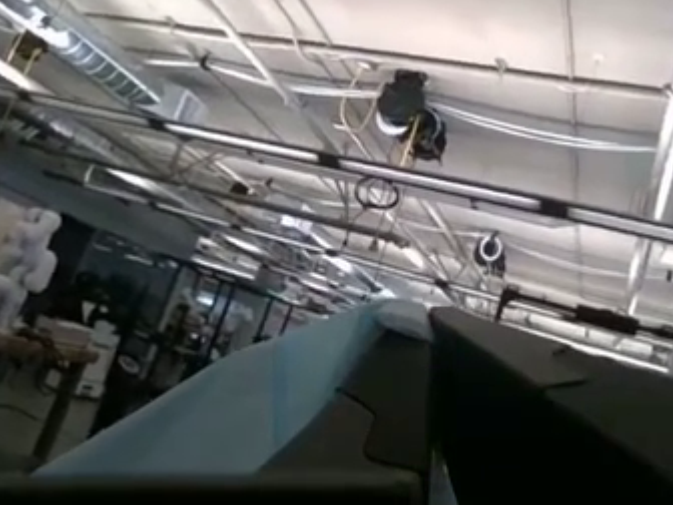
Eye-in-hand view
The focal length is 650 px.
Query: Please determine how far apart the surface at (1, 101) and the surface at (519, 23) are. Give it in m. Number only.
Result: 4.31
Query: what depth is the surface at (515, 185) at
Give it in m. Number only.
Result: 4.79
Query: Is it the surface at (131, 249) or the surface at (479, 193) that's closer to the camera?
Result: surface at (479, 193)
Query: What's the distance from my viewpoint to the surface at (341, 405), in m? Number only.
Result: 0.07
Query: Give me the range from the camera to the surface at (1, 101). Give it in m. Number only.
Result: 5.36
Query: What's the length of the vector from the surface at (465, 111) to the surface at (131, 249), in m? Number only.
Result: 3.07
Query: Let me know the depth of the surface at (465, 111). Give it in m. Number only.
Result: 4.08
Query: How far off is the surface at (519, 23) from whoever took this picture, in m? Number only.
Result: 3.08
